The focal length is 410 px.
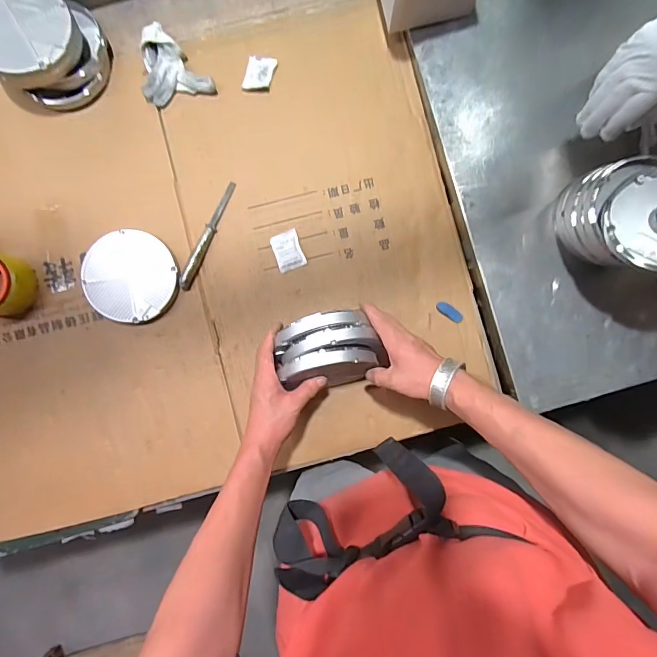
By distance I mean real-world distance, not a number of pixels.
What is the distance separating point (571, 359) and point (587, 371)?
0.090 ft

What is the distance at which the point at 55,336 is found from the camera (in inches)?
23.98

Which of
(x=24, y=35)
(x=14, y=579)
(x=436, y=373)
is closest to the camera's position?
(x=436, y=373)

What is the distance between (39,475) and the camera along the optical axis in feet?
2.01

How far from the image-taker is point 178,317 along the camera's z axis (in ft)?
2.05

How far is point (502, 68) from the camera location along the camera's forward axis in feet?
1.98

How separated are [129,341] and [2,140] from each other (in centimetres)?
34.9

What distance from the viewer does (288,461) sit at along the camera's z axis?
62.7 cm

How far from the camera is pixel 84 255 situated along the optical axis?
60.7 centimetres

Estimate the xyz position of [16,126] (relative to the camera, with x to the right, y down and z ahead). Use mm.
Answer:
(-462, -299, 610)

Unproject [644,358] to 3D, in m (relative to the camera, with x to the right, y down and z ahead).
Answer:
(0.461, 0.044, 0.601)

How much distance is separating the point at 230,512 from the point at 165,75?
0.62 m

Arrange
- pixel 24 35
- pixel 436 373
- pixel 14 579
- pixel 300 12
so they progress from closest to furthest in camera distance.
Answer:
1. pixel 436 373
2. pixel 24 35
3. pixel 300 12
4. pixel 14 579

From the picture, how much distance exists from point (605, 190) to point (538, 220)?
0.374 feet

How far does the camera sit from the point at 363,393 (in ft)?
2.05

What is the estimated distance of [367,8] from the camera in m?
0.63

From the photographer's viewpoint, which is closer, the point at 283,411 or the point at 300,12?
the point at 283,411

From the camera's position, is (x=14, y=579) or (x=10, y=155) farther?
(x=14, y=579)

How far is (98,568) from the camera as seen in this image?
4.166 ft

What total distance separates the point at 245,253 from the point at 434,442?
0.54 meters

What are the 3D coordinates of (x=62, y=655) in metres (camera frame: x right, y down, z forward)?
(-0.780, 0.958, 1.207)

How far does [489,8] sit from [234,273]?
0.54 m

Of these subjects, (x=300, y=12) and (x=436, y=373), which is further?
(x=300, y=12)
